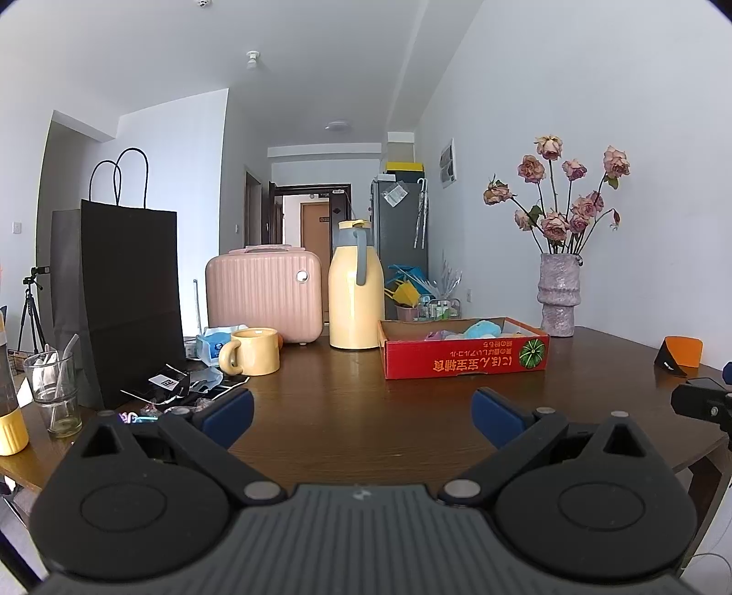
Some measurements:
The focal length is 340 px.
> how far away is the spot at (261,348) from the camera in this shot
0.63 m
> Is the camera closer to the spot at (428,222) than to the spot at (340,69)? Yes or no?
No
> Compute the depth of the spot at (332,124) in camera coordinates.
3.85 m
